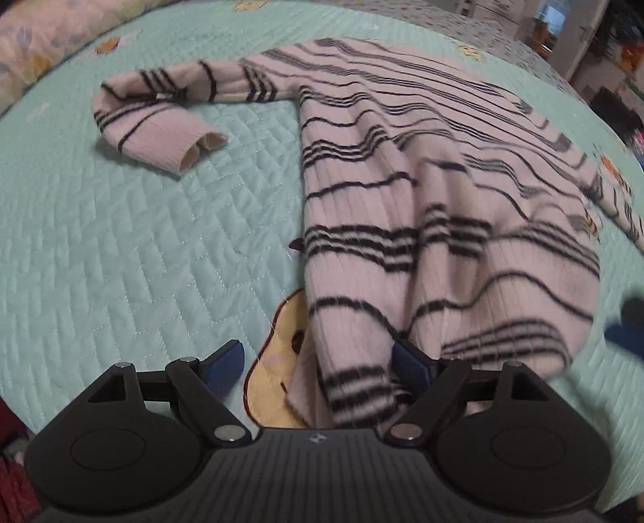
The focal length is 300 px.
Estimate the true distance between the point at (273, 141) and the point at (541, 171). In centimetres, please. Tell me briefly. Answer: Best guess: 28.5 cm.
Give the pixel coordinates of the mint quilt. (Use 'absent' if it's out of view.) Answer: (120, 241)
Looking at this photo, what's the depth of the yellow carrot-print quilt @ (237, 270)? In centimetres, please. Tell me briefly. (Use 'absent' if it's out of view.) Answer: absent
